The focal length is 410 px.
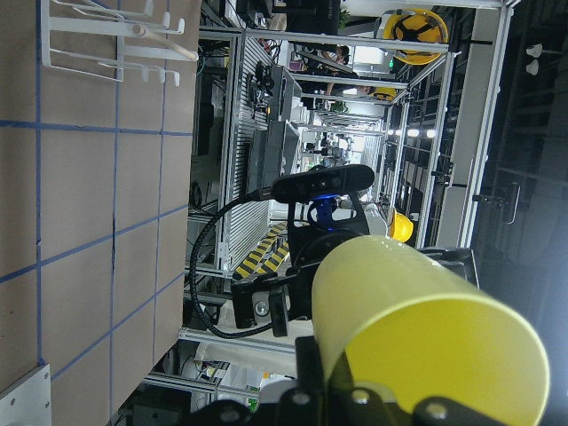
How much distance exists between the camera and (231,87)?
1.921 metres

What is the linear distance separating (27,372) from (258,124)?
1.833 m

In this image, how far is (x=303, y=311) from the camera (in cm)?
26.0

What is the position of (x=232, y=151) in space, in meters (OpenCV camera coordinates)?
(-0.264, -0.308, 1.998)

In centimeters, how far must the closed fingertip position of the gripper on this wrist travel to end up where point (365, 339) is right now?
3.6

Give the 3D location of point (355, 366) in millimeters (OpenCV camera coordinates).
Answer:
(31, 69, 187)

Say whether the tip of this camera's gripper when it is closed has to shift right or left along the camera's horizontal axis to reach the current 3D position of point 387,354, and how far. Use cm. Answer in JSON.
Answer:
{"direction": "right", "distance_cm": 3.3}

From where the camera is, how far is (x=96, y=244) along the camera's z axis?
89.2 centimetres

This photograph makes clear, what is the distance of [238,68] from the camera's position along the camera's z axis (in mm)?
1898

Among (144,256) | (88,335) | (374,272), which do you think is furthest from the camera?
(144,256)

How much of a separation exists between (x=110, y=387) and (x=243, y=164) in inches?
54.82

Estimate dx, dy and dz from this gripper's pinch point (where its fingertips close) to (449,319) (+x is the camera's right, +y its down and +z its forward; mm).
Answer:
(56, -13, 12)

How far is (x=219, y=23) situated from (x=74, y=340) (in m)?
1.532

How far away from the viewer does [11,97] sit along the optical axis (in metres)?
0.615

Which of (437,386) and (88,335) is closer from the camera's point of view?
(437,386)

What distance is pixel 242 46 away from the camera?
1884mm

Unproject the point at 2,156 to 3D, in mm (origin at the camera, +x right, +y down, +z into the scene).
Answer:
(-425, -87, 613)

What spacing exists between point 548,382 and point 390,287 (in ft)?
0.194

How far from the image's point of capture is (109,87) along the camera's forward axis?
0.865m

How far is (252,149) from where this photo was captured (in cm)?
225.4

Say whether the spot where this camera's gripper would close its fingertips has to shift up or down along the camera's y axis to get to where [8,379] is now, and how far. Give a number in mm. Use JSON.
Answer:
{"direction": "down", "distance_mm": 217}

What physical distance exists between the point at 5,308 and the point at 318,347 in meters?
0.696

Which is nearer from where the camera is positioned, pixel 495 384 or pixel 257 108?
pixel 495 384

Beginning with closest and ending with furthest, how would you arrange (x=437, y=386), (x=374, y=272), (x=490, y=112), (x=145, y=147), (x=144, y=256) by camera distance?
(x=374, y=272) < (x=437, y=386) < (x=145, y=147) < (x=144, y=256) < (x=490, y=112)

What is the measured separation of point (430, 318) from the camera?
0.586 feet

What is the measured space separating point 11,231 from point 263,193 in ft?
1.668
